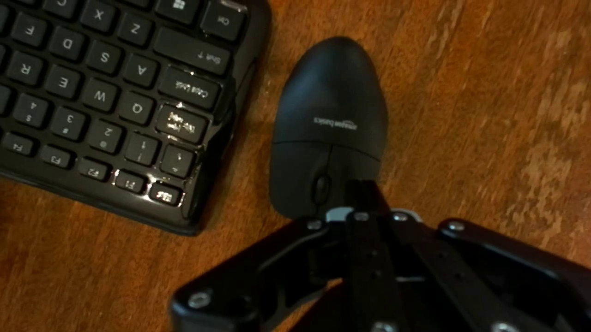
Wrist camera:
Query: What is the distance between the camera and pixel (559, 77)? Answer in mm. Digits only.
Result: 205
Query: Which lies at the greater depth: pixel (328, 230) or the black oval mouse near (330, 101)?
Result: black oval mouse near (330, 101)
Query: Quick check: how far is the black oval mouse near (330, 101) from pixel (334, 115)? Answer in mm. Digits only.
Result: 8
Query: Depth to the long black keyboard near (106, 92), please. Answer in mm. Digits only.
Result: 171
Query: In the actual world, the long black keyboard near (106, 92) is how far from pixel (111, 118)? Answer in mm. Digits only.
Result: 13
Query: I want the one farther from the camera, pixel (109, 239) or pixel (355, 125).
Result: pixel (109, 239)
Query: Find the depth of pixel (334, 115). Answer in mm. Digits only.
Result: 168
